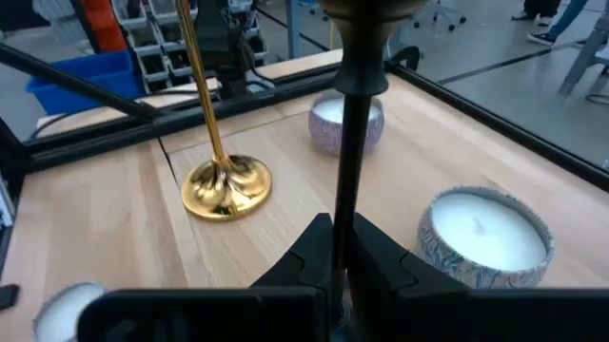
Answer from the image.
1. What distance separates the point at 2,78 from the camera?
In camera coordinates, the point at 2,78 has a depth of 2615 millimetres.
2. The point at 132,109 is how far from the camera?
The distance from the camera to the point at 132,109 is 501 millimetres.
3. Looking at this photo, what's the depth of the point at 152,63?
The camera sees the point at 152,63 at a depth of 1934 millimetres.
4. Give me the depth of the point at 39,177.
The z-distance from the camera to the point at 39,177 is 471 millimetres.
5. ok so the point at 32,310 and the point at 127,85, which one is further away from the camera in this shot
Measured from the camera, the farther of the point at 32,310 and the point at 127,85 is the point at 127,85.
